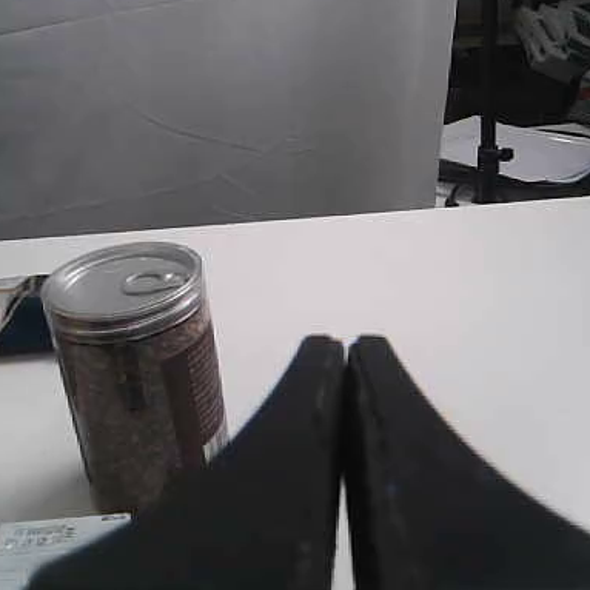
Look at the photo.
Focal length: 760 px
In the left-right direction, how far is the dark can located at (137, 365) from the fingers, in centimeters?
For the dark can located at (137, 365): 9 centimeters left.

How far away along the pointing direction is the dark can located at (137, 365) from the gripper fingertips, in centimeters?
Roughly 20 centimeters.

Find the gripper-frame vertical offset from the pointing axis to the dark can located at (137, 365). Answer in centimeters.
The TCP, moving up or down in the gripper's frame to center on the dark can located at (137, 365), needs to go 11 centimeters down.

